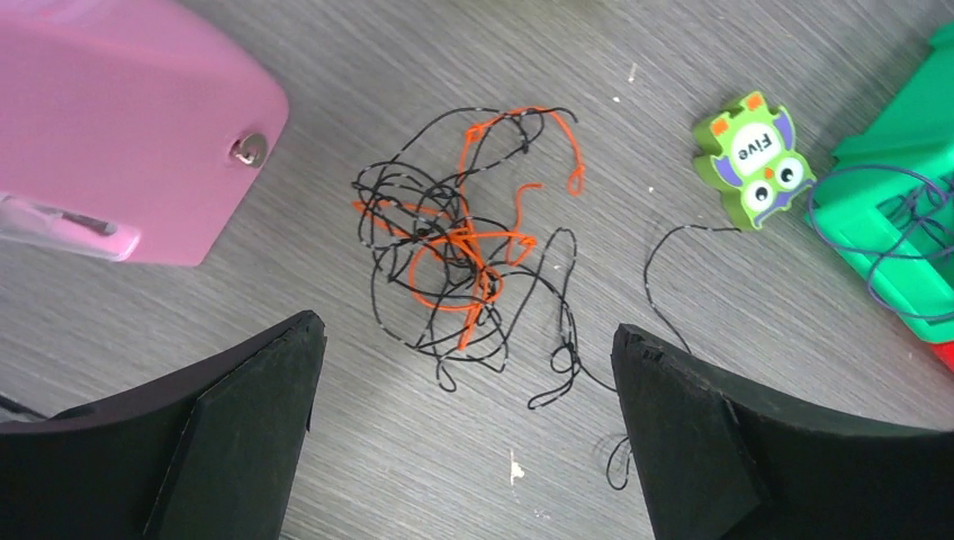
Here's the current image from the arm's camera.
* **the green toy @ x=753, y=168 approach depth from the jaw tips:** 14.0 centimeters
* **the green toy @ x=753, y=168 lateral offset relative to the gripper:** 16.1 centimeters right
